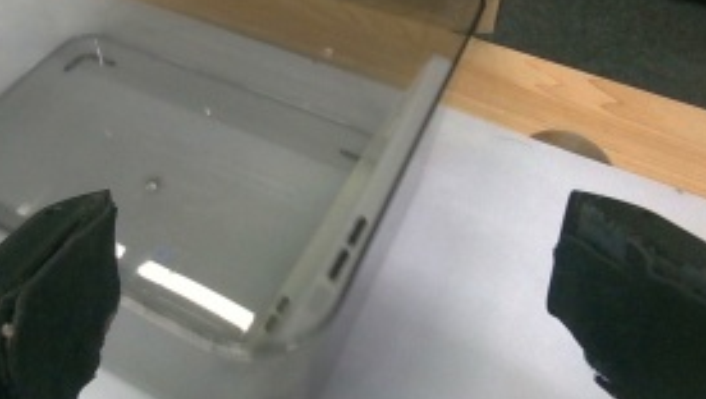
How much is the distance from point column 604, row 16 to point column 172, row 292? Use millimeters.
approximately 1598 mm
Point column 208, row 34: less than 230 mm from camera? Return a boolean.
false
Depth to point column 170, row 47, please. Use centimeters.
approximately 31.7 cm
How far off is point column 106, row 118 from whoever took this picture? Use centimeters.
approximately 27.8 cm
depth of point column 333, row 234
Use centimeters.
approximately 25.2 cm
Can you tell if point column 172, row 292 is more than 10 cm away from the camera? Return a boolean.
true
